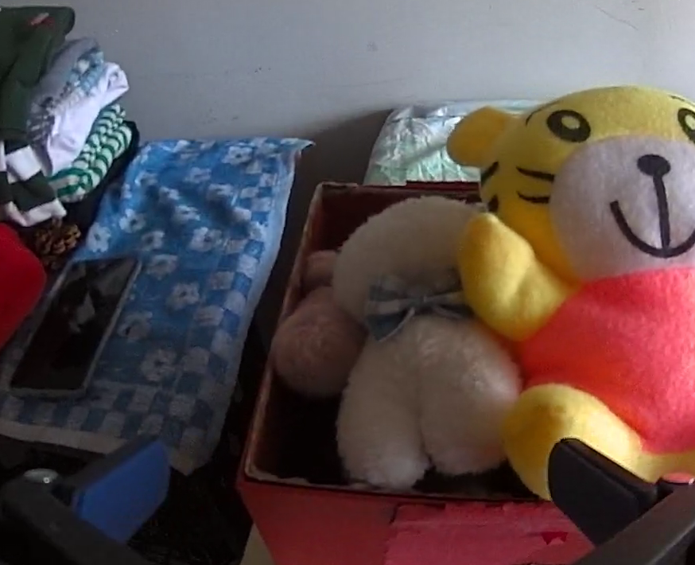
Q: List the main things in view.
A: There is a tiger plush, a white fluffy plush with a bow, a red box, a blue flowered towel, a dark-screened device and a stack of folded fabric.
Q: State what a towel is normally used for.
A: Drying things
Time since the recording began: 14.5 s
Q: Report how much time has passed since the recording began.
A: 14.5 s
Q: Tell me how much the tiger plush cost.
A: I can't tell the price of the tiger plush from the photo.
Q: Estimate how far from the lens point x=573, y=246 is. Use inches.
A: Close to 7.6in.
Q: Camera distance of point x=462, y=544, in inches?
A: It's about 8.2in away.
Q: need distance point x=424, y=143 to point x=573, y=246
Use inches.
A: It's about 17.5in.
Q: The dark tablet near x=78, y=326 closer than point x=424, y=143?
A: Yes
